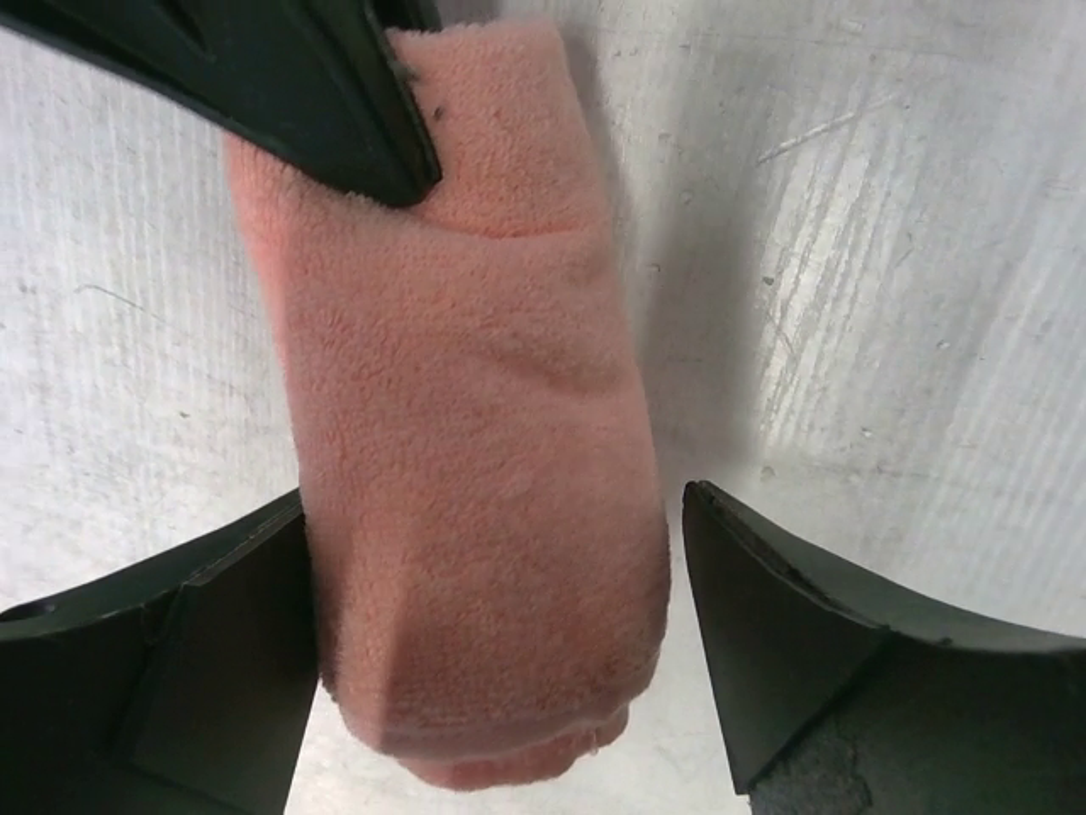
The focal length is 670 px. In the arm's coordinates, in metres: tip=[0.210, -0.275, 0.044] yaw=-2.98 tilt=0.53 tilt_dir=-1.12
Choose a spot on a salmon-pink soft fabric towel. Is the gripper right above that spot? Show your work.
Salmon-pink soft fabric towel: at (481, 491)
Spot straight below the gripper: (517, 492)
Gap right in the image ≈ 0.001 m
Gap up in the image ≈ 0.018 m
Image right, in the arm's axes = (cos(yaw), sin(yaw)) = (cos(-2.98), sin(-2.98)) = (-0.987, -0.161)
Image up, in the arm's axes = (-sin(yaw), cos(yaw)) = (0.161, -0.987)
Move = gap right * image right + gap up * image up = 0.001 * (-0.987, -0.161) + 0.018 * (0.161, -0.987) = (0.002, -0.018) m
New position = tip + move = (0.210, -0.275) + (0.002, -0.018) = (0.212, -0.293) m
Distance to move = sqrt(0.002^2 + (-0.018)^2) = 0.018 m
Lined up (within 0.02 m)? 0.018 < 0.02, so yes
